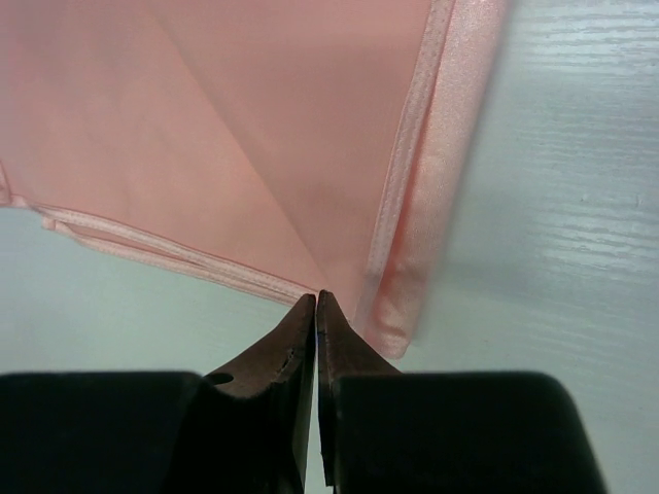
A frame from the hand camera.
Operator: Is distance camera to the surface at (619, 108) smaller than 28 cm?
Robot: yes
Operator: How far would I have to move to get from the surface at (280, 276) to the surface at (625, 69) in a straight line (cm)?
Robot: Estimated: 15.6 cm.
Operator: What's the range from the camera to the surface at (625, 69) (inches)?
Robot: Looks like 5.1 in.
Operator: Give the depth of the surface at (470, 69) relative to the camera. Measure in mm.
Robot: Looks like 141 mm.
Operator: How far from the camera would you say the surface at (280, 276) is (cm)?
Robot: Around 20.1 cm.
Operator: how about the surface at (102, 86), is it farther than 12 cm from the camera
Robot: yes
